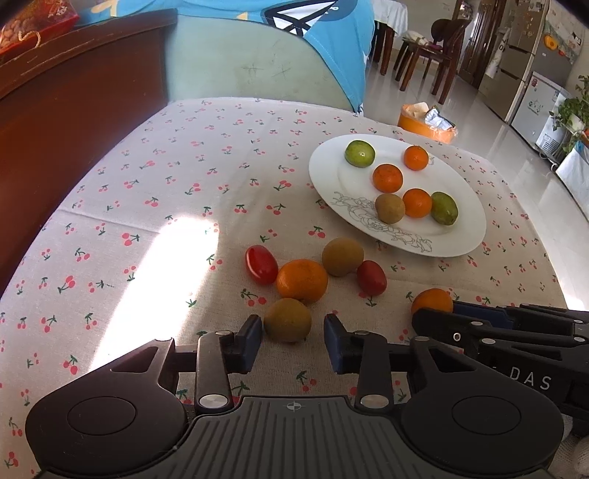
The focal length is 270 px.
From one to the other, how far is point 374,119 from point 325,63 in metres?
1.084

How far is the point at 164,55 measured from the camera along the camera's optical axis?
32.8 cm

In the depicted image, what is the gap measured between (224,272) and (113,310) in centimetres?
8.8

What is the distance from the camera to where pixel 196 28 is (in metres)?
0.297

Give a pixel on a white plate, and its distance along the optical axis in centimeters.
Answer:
[468, 206], 26.9 centimeters

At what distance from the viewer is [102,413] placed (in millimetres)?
47

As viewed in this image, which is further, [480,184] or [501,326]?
[480,184]

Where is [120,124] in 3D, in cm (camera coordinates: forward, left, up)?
(28.6, 23.7, 17.6)

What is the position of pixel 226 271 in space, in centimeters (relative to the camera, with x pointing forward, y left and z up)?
(19.3, 5.0, -1.2)

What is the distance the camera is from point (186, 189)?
0.243 meters

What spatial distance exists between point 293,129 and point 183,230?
0.220 m

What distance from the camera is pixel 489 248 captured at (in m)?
0.248

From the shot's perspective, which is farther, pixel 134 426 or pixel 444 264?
pixel 444 264

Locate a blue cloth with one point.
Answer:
(248, 9)

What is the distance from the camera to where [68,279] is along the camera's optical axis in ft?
0.541

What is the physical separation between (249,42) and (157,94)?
0.168 m

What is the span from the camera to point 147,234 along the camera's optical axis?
20.4cm

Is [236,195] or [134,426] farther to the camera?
[236,195]

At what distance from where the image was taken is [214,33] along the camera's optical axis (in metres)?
0.304
